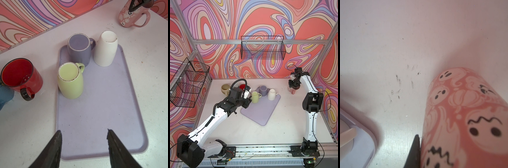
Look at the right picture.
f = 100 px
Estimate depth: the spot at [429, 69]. ~169 mm.
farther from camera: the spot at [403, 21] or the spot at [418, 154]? The spot at [403, 21].
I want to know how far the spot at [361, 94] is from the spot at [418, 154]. ~166 mm.
